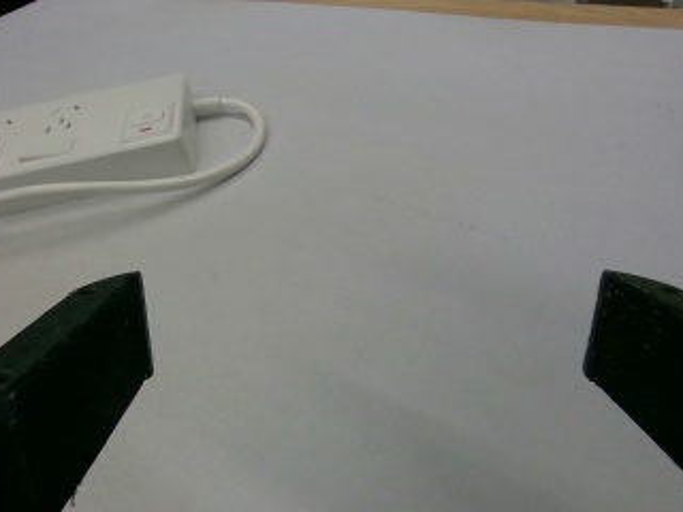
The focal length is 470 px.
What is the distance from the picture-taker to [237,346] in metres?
0.18

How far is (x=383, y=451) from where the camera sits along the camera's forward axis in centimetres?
14.8

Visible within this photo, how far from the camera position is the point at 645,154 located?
233mm

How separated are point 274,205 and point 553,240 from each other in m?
0.13

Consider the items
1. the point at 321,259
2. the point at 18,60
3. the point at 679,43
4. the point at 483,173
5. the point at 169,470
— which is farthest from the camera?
the point at 18,60

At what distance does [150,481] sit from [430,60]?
30.6 centimetres

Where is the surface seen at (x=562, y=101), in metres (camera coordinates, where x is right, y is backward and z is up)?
(0.129, -0.275, 0.091)

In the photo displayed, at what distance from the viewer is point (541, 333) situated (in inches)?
6.72

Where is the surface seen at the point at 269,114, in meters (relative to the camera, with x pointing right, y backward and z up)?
(-0.047, -0.303, 0.093)

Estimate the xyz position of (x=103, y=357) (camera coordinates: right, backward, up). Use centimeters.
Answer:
(-3.9, -7.5, -1.7)

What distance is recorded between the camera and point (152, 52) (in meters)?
0.40

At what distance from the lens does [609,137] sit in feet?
0.81

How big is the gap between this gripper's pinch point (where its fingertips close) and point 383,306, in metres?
0.07

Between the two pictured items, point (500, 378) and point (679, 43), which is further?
point (679, 43)

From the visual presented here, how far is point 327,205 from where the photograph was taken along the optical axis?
0.23m

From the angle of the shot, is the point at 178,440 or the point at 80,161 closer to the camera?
the point at 178,440

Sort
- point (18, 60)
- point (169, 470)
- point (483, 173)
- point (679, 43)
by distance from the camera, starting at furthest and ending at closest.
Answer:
point (18, 60), point (679, 43), point (483, 173), point (169, 470)

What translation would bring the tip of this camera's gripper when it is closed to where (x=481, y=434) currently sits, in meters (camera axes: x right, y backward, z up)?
(0.040, -0.036, -0.050)

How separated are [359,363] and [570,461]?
0.07 meters

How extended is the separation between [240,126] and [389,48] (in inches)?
5.45

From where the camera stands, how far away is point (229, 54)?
37.9cm

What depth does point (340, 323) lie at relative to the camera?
0.18 metres

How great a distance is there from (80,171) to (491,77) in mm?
256

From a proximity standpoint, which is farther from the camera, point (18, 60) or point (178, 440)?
point (18, 60)

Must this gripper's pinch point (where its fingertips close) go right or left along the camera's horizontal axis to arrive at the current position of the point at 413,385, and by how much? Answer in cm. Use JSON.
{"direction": "right", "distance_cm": 2.0}

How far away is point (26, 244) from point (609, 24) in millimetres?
423

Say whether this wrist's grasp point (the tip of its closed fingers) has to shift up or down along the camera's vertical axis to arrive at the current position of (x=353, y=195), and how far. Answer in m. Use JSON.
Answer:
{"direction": "up", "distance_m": 0.037}
